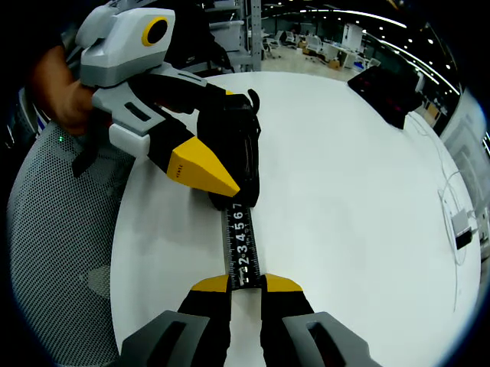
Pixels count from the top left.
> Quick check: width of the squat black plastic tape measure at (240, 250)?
2.3 centimetres
